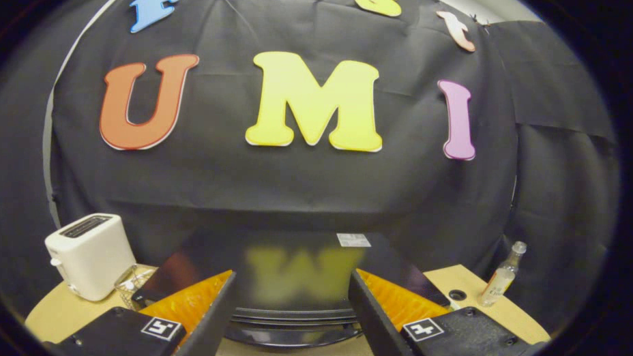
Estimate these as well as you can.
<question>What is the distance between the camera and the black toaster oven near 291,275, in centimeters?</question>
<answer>23.0</answer>
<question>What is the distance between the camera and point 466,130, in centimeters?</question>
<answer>59.7</answer>
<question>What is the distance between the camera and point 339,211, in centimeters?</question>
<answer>55.2</answer>
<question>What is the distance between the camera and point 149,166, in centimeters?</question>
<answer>44.2</answer>
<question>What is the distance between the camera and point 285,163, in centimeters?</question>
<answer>52.6</answer>
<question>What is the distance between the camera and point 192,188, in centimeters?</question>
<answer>47.5</answer>
